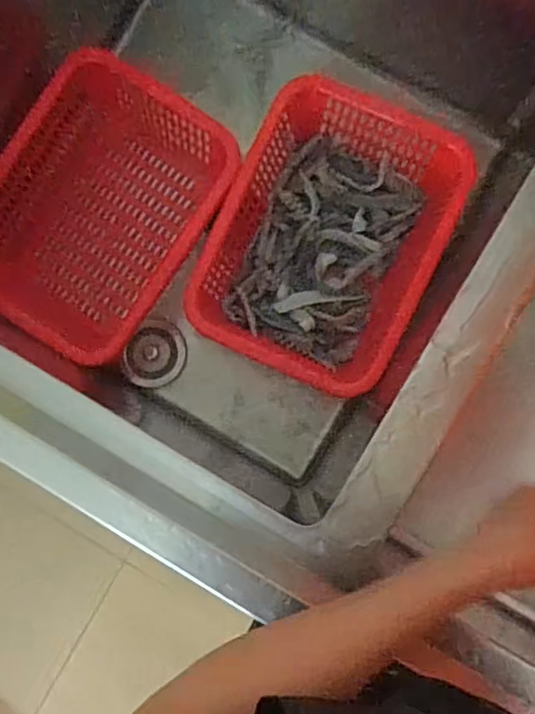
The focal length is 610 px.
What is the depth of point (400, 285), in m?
0.658
